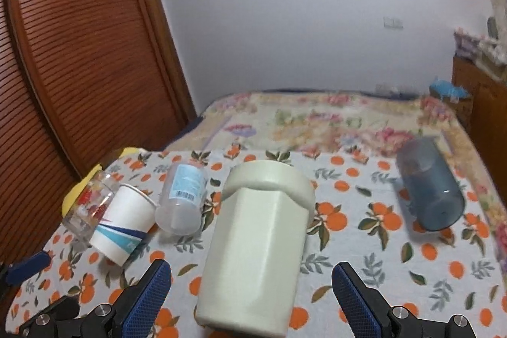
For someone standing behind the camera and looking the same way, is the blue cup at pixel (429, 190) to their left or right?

Right.

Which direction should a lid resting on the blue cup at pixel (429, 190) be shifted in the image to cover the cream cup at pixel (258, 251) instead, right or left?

Left.

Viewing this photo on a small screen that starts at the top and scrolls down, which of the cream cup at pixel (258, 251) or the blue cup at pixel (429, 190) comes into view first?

The blue cup.

